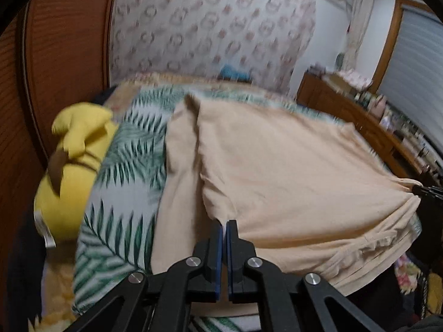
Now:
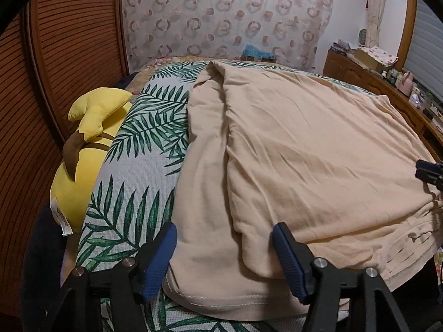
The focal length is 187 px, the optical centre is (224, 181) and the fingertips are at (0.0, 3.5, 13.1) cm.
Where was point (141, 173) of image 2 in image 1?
[127, 199]
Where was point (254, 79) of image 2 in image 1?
[226, 114]
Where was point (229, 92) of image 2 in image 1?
[202, 128]
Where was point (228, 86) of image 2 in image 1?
[201, 121]
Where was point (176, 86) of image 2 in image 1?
[156, 114]
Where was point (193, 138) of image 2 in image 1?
[170, 171]
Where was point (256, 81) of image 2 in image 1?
[227, 116]
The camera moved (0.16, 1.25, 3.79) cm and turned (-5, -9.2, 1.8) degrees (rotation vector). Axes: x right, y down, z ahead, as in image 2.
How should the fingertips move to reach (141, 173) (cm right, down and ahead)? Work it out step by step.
Match in image 1: (127, 199)
Lens distortion: too large to triangulate
Estimated depth ≈ 15.2 cm
Right of the camera ≈ -7.2 cm
Down from the camera ≈ -0.7 cm
Offset = (right, down, depth) − fingertips = (-7.2, -0.7, 15.2) − (0.0, 3.5, 13.1) = (-7.2, -4.2, 2.1) cm
Is that point where the fingertips would close? no
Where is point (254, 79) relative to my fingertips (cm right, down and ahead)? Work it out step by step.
Match in image 1: (226, 114)
Lens distortion: too large to triangulate
Estimated depth ≈ 25.2 cm
Right of the camera ≈ 4.6 cm
Down from the camera ≈ -15.5 cm
Offset = (right, down, depth) − fingertips = (4.6, -15.5, 25.2) − (0.0, 3.5, 13.1) = (4.6, -19.0, 12.1) cm
Is that point where the fingertips would close? no
